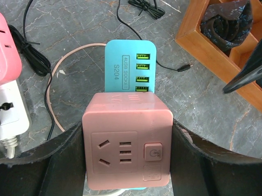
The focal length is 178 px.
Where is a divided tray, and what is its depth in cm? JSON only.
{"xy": [216, 67], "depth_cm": 33.6}
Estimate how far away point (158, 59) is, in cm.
29.7
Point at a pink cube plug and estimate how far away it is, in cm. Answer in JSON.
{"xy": [126, 141], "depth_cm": 11.6}
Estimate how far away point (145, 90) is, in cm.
17.3
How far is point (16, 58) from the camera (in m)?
0.150
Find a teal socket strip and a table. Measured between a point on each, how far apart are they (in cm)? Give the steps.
Teal socket strip: at (131, 67), depth ≈ 16.8 cm
Table: at (200, 102), depth ≈ 33.6 cm
Offset in the image plane ≈ 13.7 cm
Depth offset = 33.6 − 16.8 = 16.8 cm
Straight-line distance = √(offset in the image plane² + depth offset²) = √(13.7² + 16.8²) = 21.7 cm
